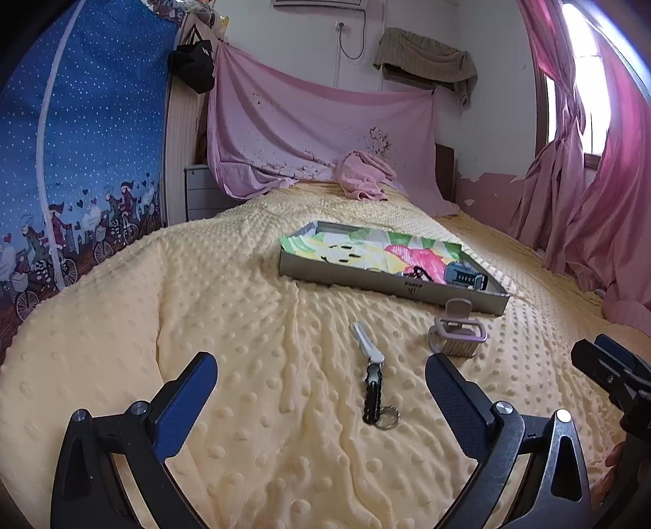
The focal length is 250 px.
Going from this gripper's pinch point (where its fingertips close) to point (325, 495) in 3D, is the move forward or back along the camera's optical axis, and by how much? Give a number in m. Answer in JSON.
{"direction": "back", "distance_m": 0.018}

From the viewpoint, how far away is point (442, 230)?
0.781m

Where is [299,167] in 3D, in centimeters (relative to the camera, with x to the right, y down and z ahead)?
(-13.2, -68.4, 136.1)

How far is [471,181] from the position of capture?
1515 mm

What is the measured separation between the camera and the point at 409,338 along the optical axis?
24.8 centimetres

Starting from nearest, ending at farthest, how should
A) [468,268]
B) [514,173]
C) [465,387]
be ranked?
[465,387] → [468,268] → [514,173]

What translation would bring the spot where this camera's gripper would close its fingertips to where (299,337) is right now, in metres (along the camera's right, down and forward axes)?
(-0.020, 0.015, 0.099)

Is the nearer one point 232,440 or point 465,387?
point 465,387

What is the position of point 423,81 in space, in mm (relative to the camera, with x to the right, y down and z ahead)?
(803, -1602, 1374)

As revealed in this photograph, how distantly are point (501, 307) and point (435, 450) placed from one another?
26.0 centimetres

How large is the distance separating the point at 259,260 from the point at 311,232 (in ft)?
0.628

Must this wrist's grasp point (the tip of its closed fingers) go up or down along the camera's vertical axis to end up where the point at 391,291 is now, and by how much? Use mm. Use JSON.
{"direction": "up", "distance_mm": 24}

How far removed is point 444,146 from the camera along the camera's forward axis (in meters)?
1.614

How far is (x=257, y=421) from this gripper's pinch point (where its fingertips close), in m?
0.078

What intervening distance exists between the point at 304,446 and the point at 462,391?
11.7 cm

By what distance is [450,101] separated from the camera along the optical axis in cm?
144.5

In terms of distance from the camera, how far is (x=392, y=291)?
1.048 ft

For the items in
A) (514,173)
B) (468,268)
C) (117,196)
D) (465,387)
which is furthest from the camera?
(514,173)

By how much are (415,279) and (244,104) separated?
1.707 metres

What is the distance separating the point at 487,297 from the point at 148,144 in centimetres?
125.9

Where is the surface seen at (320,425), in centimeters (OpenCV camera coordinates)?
(-0.1, 10.1, 16.0)

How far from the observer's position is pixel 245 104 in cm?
132.3

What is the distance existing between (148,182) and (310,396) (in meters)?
1.127

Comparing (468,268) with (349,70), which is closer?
(468,268)

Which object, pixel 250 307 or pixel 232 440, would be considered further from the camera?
pixel 250 307

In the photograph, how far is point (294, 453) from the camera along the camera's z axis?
13.7cm

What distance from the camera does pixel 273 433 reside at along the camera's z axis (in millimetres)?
147
